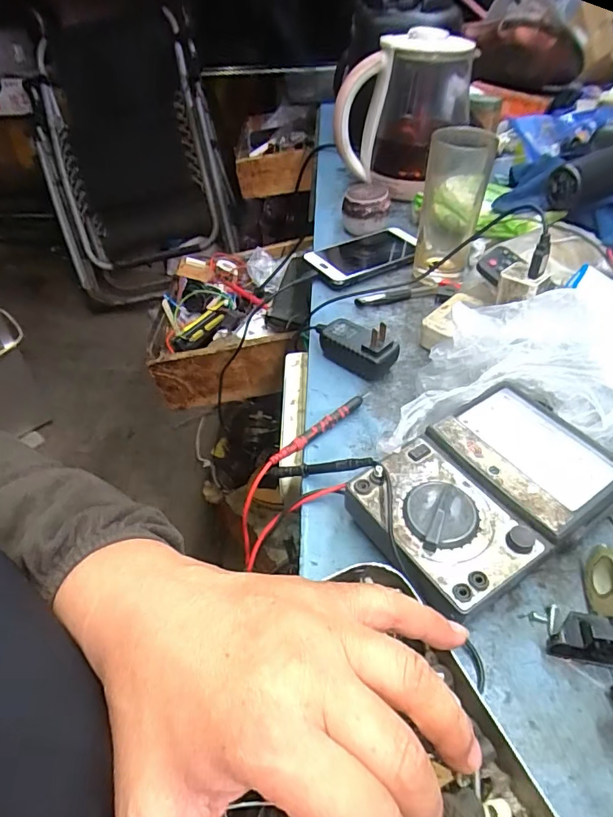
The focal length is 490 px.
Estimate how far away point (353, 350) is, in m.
0.448
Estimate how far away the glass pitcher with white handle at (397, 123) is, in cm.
69.3
